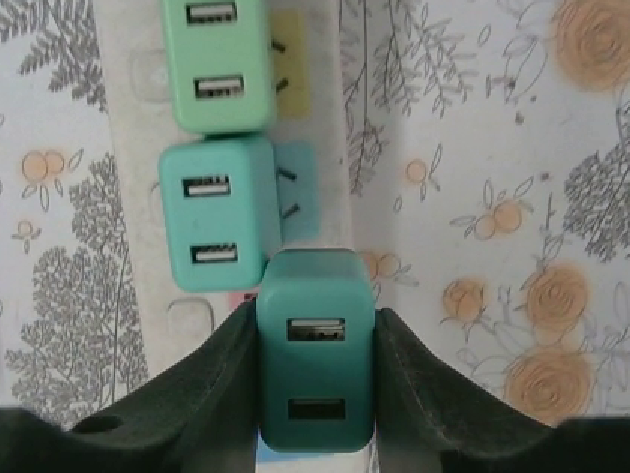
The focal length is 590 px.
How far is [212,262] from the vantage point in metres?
0.158

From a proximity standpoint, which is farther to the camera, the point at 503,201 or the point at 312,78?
the point at 503,201

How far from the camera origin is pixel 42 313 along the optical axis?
0.238 metres

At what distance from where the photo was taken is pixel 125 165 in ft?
0.647

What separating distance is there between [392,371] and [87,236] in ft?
0.555

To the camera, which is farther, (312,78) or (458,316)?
(458,316)

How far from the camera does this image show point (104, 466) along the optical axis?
3.3 cm

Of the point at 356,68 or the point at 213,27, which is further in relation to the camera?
the point at 356,68

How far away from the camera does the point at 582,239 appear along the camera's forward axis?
0.242m

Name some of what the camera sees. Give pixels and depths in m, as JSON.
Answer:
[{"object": "lighter teal plug", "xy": [218, 212], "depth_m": 0.155}, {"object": "green plug", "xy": [218, 47], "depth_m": 0.147}, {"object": "dark teal plug", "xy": [314, 373], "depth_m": 0.126}]

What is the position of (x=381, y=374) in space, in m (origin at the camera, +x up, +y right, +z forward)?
(-0.023, 0.011, 0.096)

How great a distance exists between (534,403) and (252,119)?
0.608 ft

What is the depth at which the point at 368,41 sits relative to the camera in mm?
222

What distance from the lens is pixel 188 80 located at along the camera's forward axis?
0.149 metres

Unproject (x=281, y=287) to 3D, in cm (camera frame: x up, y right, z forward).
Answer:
(-1.1, -0.7, 12.6)

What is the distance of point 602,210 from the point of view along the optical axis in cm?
24.0

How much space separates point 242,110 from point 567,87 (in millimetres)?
143

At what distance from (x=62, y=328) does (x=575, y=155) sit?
0.716 ft
